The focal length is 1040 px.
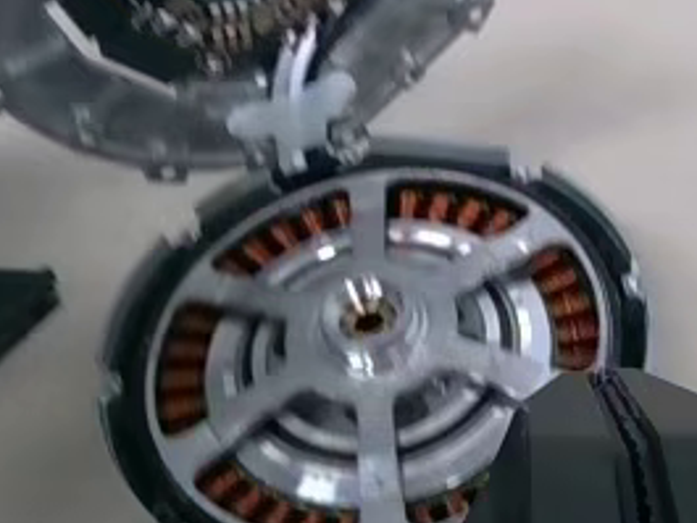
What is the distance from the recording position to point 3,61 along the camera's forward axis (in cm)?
17.0

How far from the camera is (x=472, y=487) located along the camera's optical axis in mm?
161

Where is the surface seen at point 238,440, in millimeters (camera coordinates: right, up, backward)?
(-18, -30, -174)

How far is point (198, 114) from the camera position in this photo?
0.630ft

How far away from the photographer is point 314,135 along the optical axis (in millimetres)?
200

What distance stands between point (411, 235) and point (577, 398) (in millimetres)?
111

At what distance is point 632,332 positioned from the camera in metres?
0.173

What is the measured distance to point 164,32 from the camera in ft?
0.592

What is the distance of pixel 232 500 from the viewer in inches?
6.64

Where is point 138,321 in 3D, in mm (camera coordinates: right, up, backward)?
(-37, -11, -192)

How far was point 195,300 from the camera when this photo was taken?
19.3cm

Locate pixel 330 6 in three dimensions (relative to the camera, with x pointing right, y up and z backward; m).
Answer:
(-0.003, 0.045, -0.186)

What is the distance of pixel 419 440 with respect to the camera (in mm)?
168
